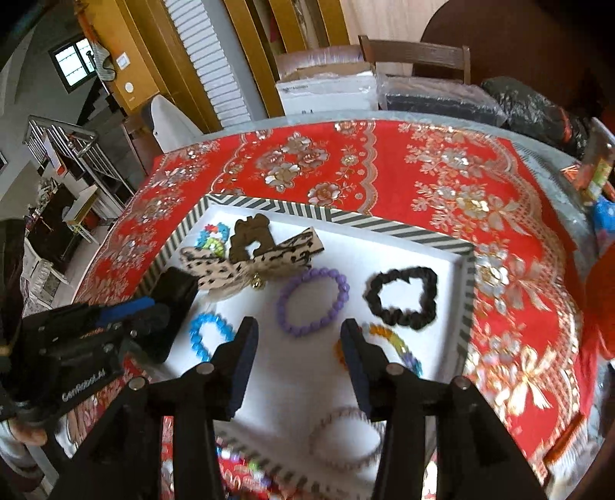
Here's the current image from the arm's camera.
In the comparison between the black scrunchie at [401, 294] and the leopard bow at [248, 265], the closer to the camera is the black scrunchie.
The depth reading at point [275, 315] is 22.0 cm.
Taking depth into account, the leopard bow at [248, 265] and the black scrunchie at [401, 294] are 15.2 cm apart.
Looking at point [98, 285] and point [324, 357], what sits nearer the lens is point [324, 357].
